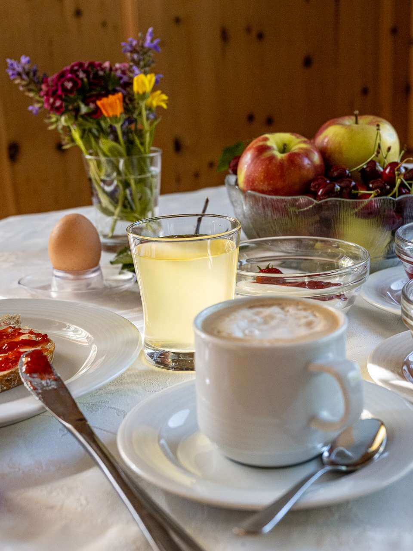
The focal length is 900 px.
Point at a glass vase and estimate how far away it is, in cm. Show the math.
Location: (123, 192)
Opposite edges: (106, 244), (151, 147)
Size in the image = √((151 - 106)² + (244 - 147)²) = 107 px
Real size ≈ 11.4 cm
Distance = focal length × real size / size in the image = 900 × 11.4 / 107 = 95.9 cm
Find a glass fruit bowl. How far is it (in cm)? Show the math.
Location: (302, 269)
Opposite edges: (238, 265), (368, 271)
Size in the image = √((368 - 238)² + (271 - 265)²) = 130 px
Real size ≈ 10.5 cm
Distance = focal length × real size / size in the image = 900 × 10.5 / 130 = 72.7 cm
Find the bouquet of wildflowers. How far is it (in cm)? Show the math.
Location: (106, 121)
Opposite edges: (79, 62), (147, 215)
Size in the image = √((147 - 79)² + (215 - 62)²) = 167 px
Real size ≈ 17.8 cm
Distance = focal length × real size / size in the image = 900 × 17.8 / 167 = 95.9 cm
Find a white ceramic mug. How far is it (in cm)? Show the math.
Location: (273, 393)
Opposite edges: (196, 386), (361, 401)
Size in the image = √((361 - 196)² + (401 - 386)²) = 166 px
Real size ≈ 9.0 cm
Distance = focal length × real size / size in the image = 900 × 9.0 / 166 = 48.8 cm
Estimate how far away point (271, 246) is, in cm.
77.9
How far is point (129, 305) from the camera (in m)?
0.77
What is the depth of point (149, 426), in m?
0.52
